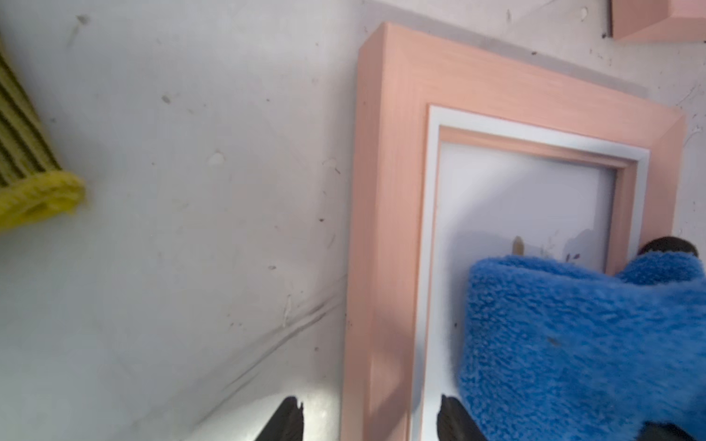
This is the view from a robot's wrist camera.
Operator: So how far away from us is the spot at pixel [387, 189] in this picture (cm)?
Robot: 9.6 cm.
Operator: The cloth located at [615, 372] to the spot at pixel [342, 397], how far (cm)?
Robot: 8.8 cm.
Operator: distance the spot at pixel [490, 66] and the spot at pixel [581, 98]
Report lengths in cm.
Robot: 4.5 cm.
